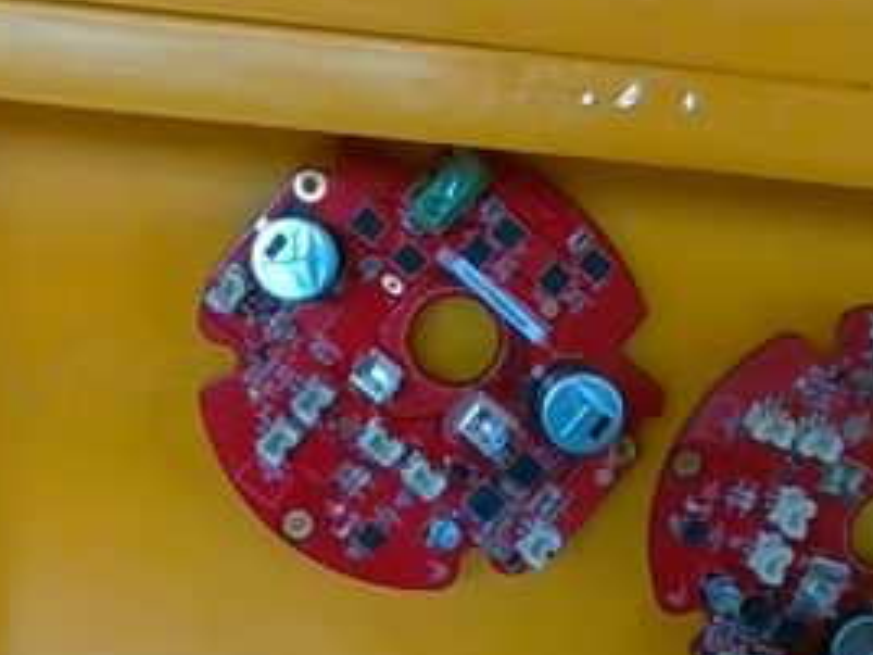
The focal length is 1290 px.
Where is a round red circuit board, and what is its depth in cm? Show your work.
Pixel: (324, 412)
Edges: (257, 223), (591, 513)
Size in pixels = √((591 - 257)² + (513 - 223)²) = 442 px
Real size ≈ 9.1 cm
Depth = focal length · real size / size in pixels = 1290 · 9.1 / 442 = 26.6 cm
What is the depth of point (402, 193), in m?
0.257
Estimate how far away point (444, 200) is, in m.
0.253
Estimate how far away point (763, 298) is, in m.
0.269
